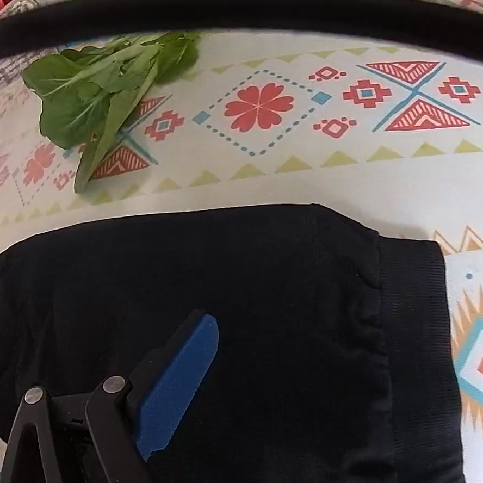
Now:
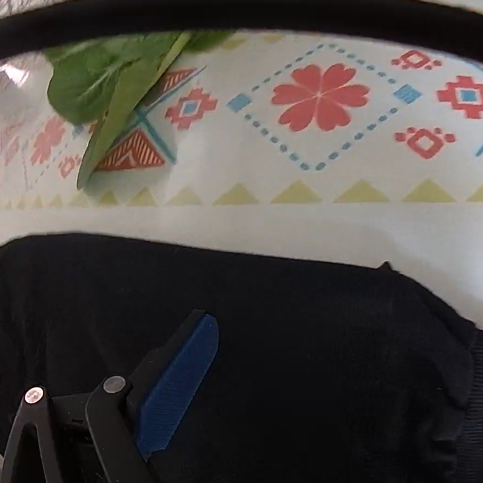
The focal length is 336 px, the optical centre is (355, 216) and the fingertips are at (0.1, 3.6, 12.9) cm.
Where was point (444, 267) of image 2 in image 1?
[353, 202]
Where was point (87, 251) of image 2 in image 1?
[88, 237]
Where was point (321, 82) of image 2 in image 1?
[259, 97]
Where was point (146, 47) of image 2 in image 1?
[125, 81]
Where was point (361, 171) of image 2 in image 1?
[292, 151]
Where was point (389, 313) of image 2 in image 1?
[316, 229]
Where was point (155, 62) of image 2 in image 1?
[133, 92]
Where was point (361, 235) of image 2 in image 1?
[295, 190]
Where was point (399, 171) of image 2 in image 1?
[318, 148]
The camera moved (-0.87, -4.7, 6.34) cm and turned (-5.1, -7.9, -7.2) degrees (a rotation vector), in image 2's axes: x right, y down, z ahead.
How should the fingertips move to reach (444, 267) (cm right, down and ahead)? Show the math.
Match in image 1: (353, 202)
Lens distortion: small
With the camera's turn undone = (353, 202) rotated by (5.1, 7.9, 7.2) degrees = (403, 174)
Shift in y = 174 - 267 = -93 px
Pixels from centre = 174 - 216 = -42 px
Depth = (focal length * move down - pixels from centre * move ahead) / shift = (336 * (-4.7) - (-42) * 6.34) / (-93) = (-1579.2 - (-266.28)) / (-93) = -1312.92 / (-93) = 14.1 cm
Right of the camera = (x - centre x) * depth / focal length = (444 - 355) * 14.1 / 336 = 3.7 cm
Down from the camera = (y - centre y) * depth / focal length = (267 - 216) * 14.1 / 336 = 2.1 cm
Offset = (right, down, depth) - fingertips = (3.7, 2.1, 14.1) - (0.1, 3.6, 12.9) = (3.6, -1.5, 1.2) cm
Between the fingers? maybe
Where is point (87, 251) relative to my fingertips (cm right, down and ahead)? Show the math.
Match in image 1: (88, 237)
Lens distortion: too large to triangulate
Estimated depth ≈ 14.1 cm
Right of the camera ≈ -14.8 cm
Down from the camera ≈ 1.9 cm
Offset = (right, down, depth) - fingertips = (-14.8, 1.9, 14.1) - (0.1, 3.6, 12.9) = (-14.9, -1.7, 1.2) cm
Between the fingers? no
